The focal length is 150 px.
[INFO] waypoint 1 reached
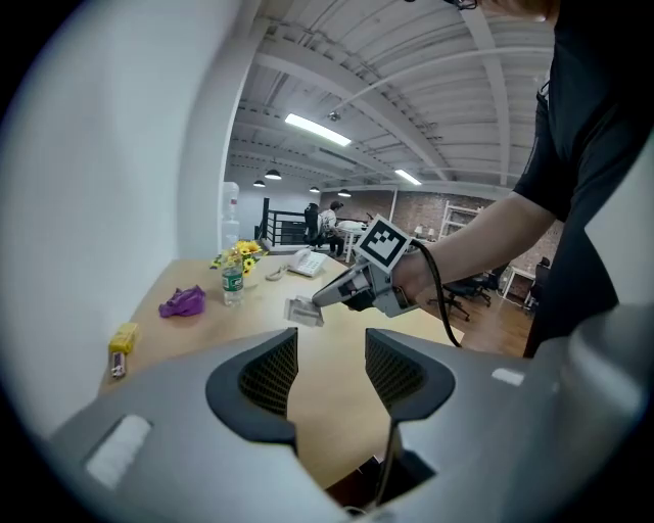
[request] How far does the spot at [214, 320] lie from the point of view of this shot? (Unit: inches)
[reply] About 14.2 in from the camera.
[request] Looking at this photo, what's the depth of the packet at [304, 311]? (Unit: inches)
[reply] About 10.3 in from the camera.
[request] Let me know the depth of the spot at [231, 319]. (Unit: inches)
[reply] 15.2 in.
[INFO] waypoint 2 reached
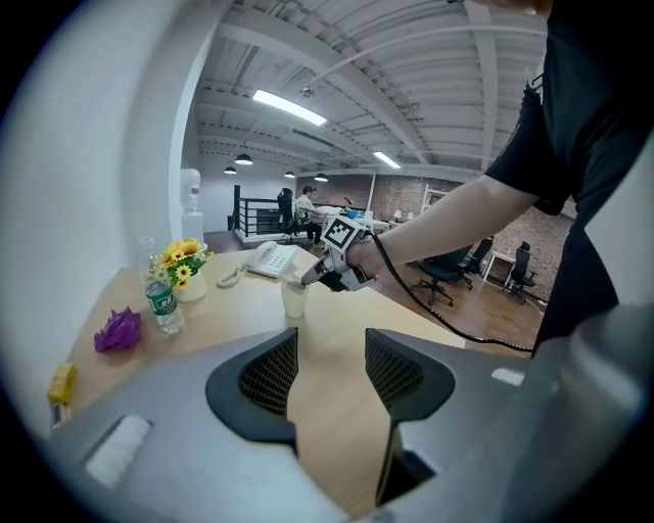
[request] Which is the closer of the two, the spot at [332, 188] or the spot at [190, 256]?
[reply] It's the spot at [190, 256].
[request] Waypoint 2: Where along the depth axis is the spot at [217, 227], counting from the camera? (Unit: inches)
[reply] 185.1 in or so.
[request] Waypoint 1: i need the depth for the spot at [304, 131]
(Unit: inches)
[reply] 110.9 in from the camera.
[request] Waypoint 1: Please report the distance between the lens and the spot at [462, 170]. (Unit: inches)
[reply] Roughly 104.4 in.
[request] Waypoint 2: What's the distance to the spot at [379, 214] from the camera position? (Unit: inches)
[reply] It's about 192.5 in away.
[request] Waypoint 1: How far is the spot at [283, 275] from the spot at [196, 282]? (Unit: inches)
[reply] Roughly 15.2 in in a straight line.
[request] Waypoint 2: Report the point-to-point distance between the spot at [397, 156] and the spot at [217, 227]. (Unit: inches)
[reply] Just about 251.1 in.
